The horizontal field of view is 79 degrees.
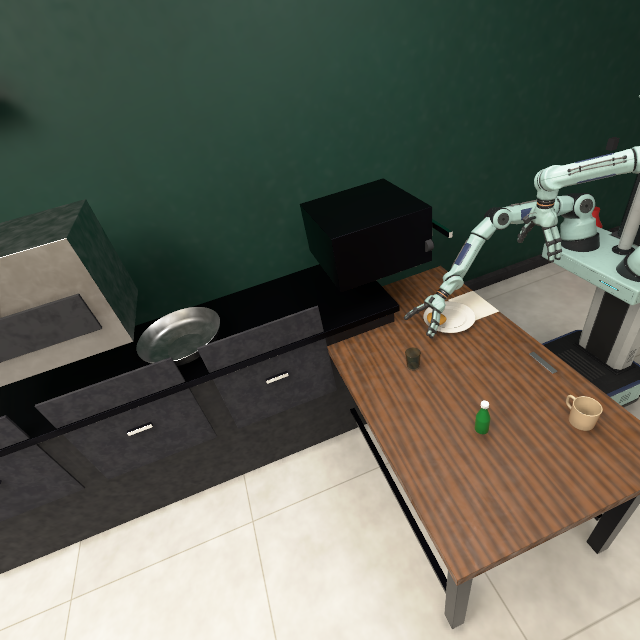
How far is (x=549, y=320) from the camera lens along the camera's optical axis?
2971 mm

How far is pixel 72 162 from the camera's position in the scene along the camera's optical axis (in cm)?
199.1

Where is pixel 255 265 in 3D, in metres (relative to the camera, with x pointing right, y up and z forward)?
(-0.445, 0.376, 2.649)

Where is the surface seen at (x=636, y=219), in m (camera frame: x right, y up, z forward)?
(1.401, 0.445, 1.699)

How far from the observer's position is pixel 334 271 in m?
1.905

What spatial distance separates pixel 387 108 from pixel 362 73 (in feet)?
0.843

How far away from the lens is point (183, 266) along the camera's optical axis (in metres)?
2.488

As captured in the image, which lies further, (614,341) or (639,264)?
(614,341)

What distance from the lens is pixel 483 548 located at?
1193mm

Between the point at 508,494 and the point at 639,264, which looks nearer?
the point at 508,494

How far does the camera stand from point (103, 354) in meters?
2.143

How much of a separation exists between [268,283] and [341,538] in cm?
150.0

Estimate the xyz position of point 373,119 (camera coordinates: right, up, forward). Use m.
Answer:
(0.330, 1.235, 2.364)

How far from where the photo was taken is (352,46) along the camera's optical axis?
2112 mm

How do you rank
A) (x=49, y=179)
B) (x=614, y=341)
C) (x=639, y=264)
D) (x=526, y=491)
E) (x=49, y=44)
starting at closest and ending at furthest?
(x=526, y=491), (x=639, y=264), (x=49, y=44), (x=49, y=179), (x=614, y=341)

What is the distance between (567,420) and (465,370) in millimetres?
427

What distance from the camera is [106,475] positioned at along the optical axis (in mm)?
2022

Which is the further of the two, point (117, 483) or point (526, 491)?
point (117, 483)

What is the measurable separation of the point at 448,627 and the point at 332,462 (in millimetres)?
964

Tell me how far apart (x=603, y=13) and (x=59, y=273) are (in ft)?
11.433

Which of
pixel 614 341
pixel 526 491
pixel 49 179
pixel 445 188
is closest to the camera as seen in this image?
pixel 526 491

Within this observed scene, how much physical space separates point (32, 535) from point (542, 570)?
261.9cm

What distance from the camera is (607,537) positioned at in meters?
1.661
